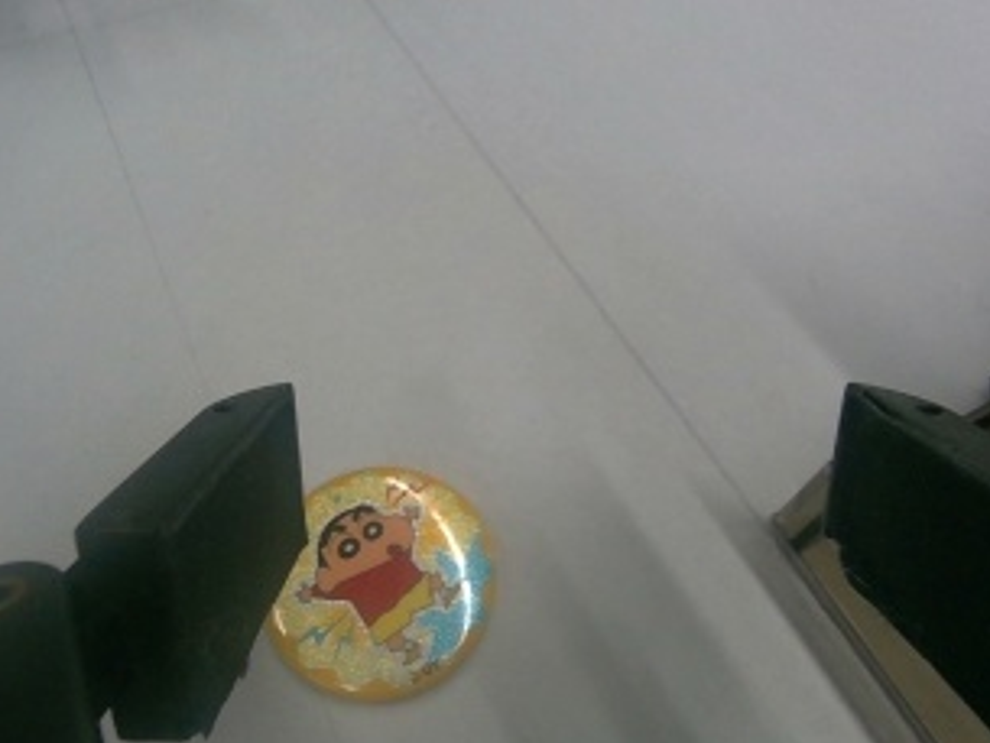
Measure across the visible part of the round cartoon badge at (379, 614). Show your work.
Physical size ≈ 4.2 cm
Edges: (355, 695), (423, 475)
Apparent size = √((423 − 355)² + (695 − 475)²) = 230 px
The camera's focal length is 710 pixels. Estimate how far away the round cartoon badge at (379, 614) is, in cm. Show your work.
Depth = focal length × physical size ÷ apparent size = 710 × 4.2 ÷ 230 = 13.0 cm
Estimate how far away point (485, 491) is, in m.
0.147
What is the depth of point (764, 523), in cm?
14.5
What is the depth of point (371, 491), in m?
0.139
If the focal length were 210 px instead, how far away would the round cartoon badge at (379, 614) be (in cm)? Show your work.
Depth = focal length × physical size ÷ apparent size = 210 × 4.2 ÷ 230 = 3.8 cm
